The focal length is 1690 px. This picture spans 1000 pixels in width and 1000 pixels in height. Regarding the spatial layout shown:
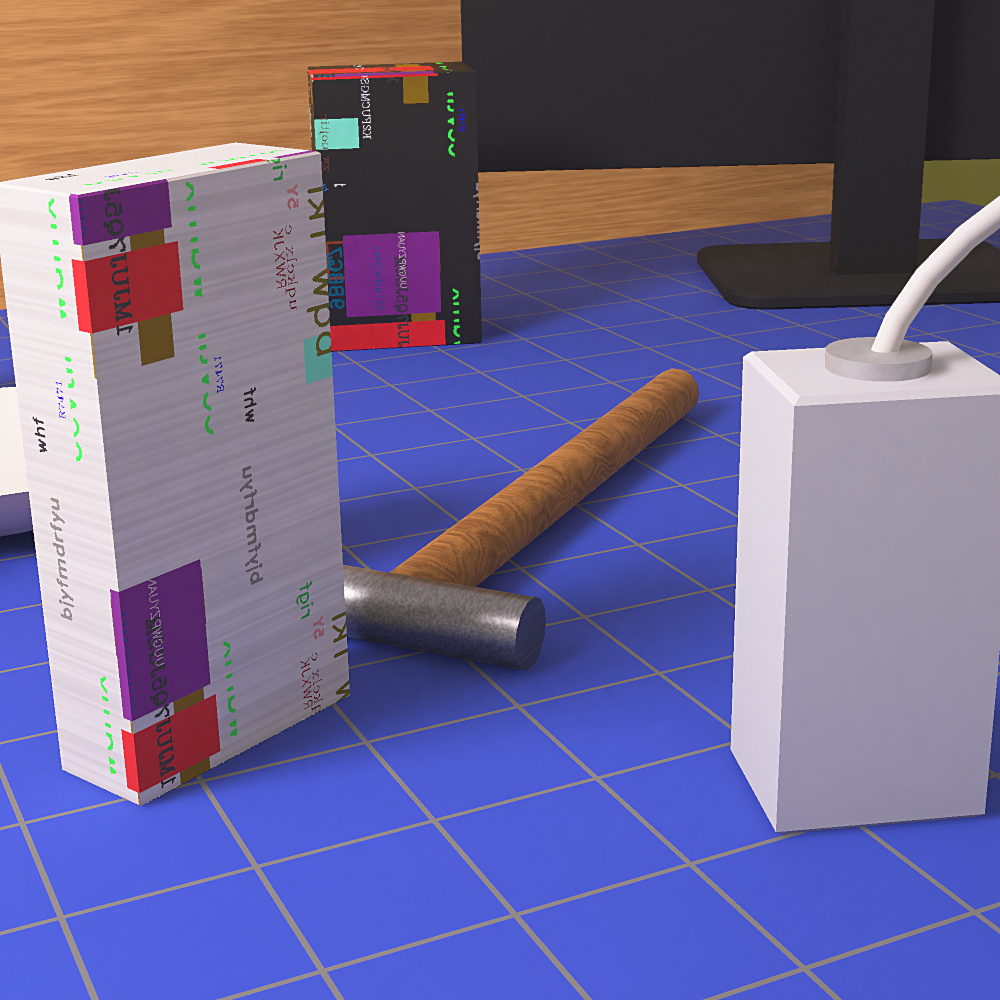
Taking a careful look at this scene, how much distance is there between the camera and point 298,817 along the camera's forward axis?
51.3 centimetres

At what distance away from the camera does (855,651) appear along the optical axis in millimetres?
480

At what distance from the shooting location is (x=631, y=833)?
501 mm

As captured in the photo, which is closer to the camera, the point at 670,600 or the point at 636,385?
the point at 670,600

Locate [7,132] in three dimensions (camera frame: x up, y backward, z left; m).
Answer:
(0.269, -1.237, 0.360)

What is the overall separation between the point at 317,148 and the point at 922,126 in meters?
0.415

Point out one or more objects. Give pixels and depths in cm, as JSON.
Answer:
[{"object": "box", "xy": [179, 454], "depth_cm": 50.3}]

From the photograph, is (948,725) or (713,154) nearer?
(948,725)

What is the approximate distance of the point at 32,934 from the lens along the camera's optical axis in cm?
45.8

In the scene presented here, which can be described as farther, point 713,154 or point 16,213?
point 713,154

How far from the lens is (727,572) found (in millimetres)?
689

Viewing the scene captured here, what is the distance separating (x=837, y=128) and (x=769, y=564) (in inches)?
28.66

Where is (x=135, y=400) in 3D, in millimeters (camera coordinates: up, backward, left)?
(29, -486, 105)

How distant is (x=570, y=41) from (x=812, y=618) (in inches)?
28.84

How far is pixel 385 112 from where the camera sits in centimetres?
98.5

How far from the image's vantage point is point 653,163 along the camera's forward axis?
1.153 meters

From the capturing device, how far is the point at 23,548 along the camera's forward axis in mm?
729

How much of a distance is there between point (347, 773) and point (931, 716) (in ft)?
0.596
